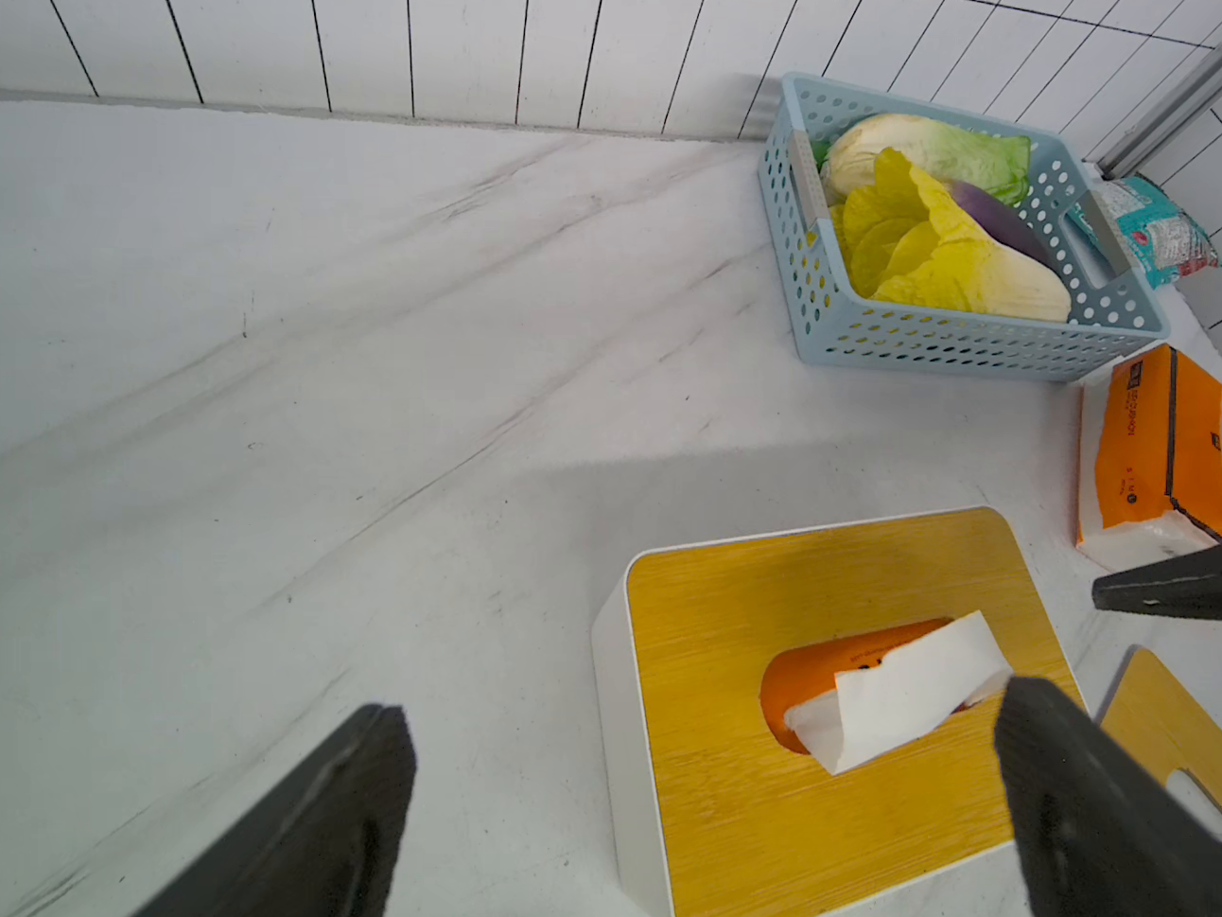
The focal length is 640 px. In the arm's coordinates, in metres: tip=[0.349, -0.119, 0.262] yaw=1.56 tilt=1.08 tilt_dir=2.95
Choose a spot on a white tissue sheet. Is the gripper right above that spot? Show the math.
White tissue sheet: at (935, 675)
Where the gripper would land: (498, 784)
Error right in the picture ~ 0.128 m
Error up in the picture ~ 0.026 m
Picture right, in the arm's axes = (cos(yaw), sin(yaw)) = (cos(1.56), sin(1.56)) = (0.011, 1.000)
Picture up, in the arm's axes = (-sin(yaw), cos(yaw)) = (-1.000, 0.011)
Move = error right * picture right + error up * picture up = 0.128 * (0.011, 1.000) + 0.026 * (-1.000, 0.011) = (-0.025, 0.128) m
New position = tip + move = (0.349, -0.119) + (-0.025, 0.128) = (0.324, 0.009) m
Distance to move = sqrt((-0.025)**2 + 0.128**2) = 0.130 m
Lined up (within 0.02 m)? 0.130 >= 0.02, so no
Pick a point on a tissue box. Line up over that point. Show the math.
Tissue box: at (753, 840)
Where the gripper would land: (498, 784)
Error right in the picture ~ 0.082 m
Error up in the picture ~ -0.018 m
Picture right, in the arm's axes = (cos(yaw), sin(yaw)) = (cos(1.56), sin(1.56)) = (0.011, 1.000)
Picture up, in the arm's axes = (-sin(yaw), cos(yaw)) = (-1.000, 0.011)
Move = error right * picture right + error up * picture up = 0.082 * (0.011, 1.000) + (-0.018) * (-1.000, 0.011) = (0.019, 0.082) m
New position = tip + move = (0.349, -0.119) + (0.019, 0.082) = (0.368, -0.037) m
Distance to move = sqrt(0.019**2 + 0.082**2) = 0.084 m
Lined up before the move (within 0.02 m)? 0.084 >= 0.02, so no
